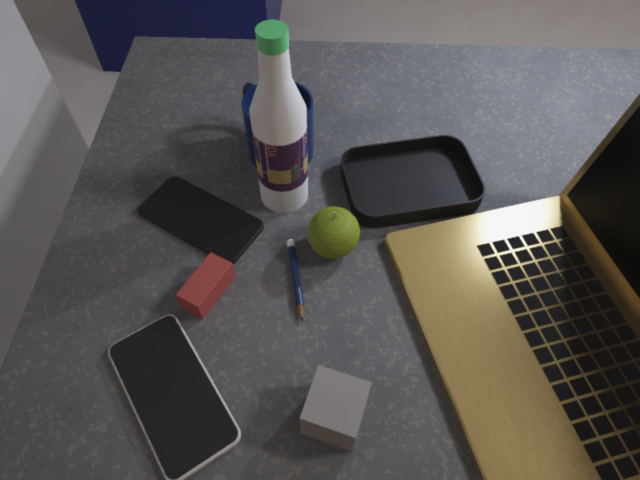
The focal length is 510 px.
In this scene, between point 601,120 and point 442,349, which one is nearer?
point 442,349

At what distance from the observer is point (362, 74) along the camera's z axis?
0.788m

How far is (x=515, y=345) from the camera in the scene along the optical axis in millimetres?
522

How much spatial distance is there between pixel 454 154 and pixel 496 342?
0.275 metres

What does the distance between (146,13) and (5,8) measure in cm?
85.4

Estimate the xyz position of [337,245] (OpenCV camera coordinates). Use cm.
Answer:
(1.9, 0.6, 55.7)

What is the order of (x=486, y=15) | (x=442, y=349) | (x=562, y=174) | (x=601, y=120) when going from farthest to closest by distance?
(x=486, y=15) > (x=601, y=120) > (x=562, y=174) > (x=442, y=349)

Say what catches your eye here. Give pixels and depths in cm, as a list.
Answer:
- pen (295, 277): 57.0 cm
- tray (410, 181): 66.0 cm

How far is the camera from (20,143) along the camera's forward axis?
839 mm

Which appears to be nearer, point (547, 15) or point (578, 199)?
point (578, 199)

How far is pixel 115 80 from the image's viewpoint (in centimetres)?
173.2

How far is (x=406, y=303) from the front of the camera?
56.2 centimetres

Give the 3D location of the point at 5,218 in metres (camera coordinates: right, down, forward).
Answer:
(-0.497, -0.034, 0.805)

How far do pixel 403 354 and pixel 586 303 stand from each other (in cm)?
20.8

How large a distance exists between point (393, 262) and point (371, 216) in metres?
0.061

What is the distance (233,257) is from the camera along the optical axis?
585 millimetres

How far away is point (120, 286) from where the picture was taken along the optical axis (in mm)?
572

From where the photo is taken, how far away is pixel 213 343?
1.752ft
